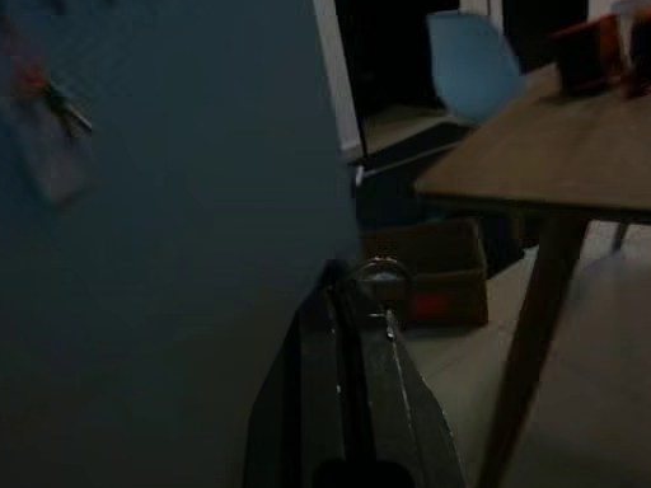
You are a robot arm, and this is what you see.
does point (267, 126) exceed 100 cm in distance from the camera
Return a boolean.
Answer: false
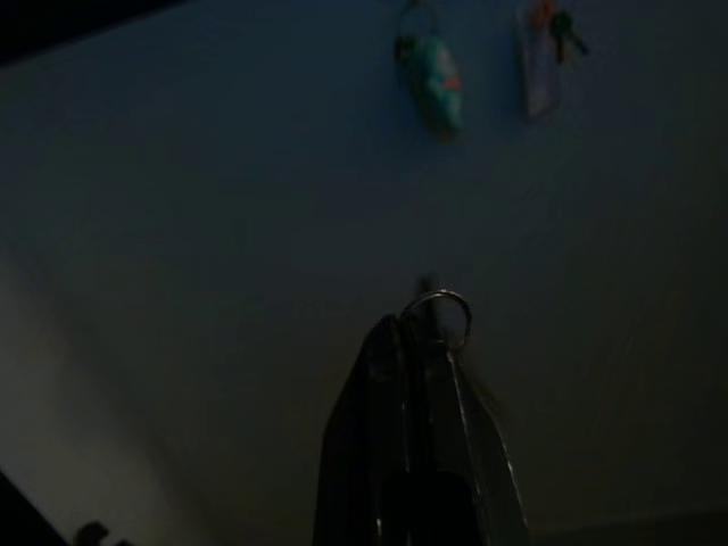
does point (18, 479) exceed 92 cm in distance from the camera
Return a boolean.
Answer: false
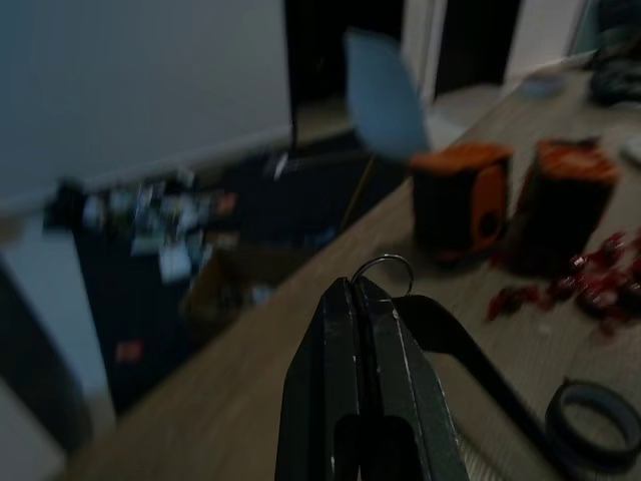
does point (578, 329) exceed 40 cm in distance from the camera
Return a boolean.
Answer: false
